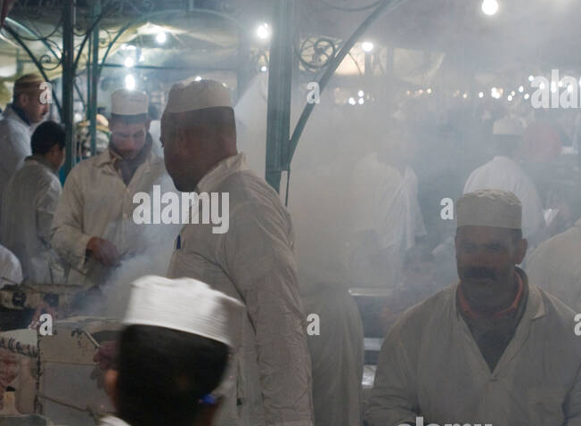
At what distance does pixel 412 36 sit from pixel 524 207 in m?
1.90

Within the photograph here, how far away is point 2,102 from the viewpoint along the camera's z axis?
20.3 metres

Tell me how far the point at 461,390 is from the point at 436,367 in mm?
116

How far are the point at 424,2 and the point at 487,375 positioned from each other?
6.16 m

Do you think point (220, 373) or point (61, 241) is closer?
point (220, 373)

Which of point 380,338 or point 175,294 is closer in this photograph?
point 175,294

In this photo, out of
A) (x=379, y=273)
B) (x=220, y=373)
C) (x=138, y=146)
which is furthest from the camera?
(x=379, y=273)

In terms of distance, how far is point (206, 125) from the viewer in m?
3.67

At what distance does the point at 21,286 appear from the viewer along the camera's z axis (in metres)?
5.52

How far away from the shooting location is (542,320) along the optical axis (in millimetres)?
3678

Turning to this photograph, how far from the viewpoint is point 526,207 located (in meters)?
9.65

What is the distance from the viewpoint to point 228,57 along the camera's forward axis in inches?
802

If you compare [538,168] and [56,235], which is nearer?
[56,235]

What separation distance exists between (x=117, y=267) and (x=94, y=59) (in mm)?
7344

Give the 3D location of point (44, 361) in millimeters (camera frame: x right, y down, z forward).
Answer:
(-991, 598, 4050)

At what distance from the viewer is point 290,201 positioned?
20.4ft

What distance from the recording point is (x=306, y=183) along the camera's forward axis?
6.24 metres

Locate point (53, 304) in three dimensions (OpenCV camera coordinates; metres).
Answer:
(-1.28, 0.49, 5.45)

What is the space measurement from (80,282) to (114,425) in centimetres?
467

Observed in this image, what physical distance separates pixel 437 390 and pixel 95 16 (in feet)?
30.9

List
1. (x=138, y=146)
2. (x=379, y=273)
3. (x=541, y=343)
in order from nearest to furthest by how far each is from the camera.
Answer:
(x=541, y=343) → (x=138, y=146) → (x=379, y=273)

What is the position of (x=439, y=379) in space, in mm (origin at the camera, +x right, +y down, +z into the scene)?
(522, 587, 3674)

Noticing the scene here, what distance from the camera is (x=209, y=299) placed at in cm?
199
